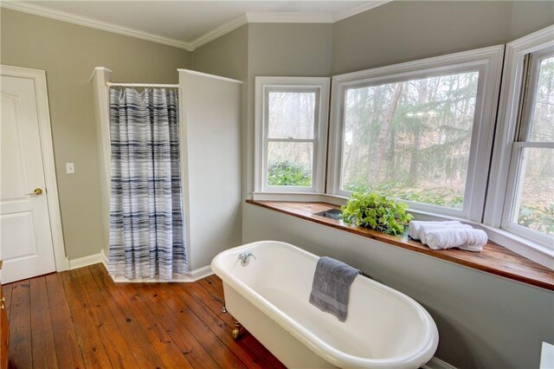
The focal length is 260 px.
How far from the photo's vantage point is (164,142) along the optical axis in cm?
242

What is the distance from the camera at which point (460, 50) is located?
1.79m

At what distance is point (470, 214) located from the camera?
6.01 feet

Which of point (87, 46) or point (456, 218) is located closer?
point (456, 218)

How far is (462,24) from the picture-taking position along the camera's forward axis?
5.80 feet

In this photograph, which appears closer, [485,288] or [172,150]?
[485,288]

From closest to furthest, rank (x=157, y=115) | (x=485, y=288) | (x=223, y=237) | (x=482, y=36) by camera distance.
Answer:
1. (x=485, y=288)
2. (x=482, y=36)
3. (x=157, y=115)
4. (x=223, y=237)

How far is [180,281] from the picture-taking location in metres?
2.65

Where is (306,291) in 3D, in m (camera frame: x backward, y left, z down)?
(-2.04, -0.23, 0.83)

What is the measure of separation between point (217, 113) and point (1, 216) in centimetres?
221

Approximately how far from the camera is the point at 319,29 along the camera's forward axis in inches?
98.0

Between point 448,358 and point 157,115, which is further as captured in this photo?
point 157,115

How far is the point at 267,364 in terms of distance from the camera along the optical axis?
171 centimetres

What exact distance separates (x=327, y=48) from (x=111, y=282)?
3103 mm

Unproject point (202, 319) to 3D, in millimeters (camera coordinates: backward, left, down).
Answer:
(-2119, 594, 1080)

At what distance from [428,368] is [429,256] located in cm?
75

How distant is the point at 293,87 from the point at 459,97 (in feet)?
4.53

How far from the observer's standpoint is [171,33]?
2.93 m

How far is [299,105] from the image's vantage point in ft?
8.72

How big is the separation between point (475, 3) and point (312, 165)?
1.68 m

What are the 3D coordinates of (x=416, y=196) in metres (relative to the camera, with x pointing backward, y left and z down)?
(-2.11, -1.12, 0.09)

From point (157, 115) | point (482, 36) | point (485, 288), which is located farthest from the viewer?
point (157, 115)

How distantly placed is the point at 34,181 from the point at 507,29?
397 centimetres
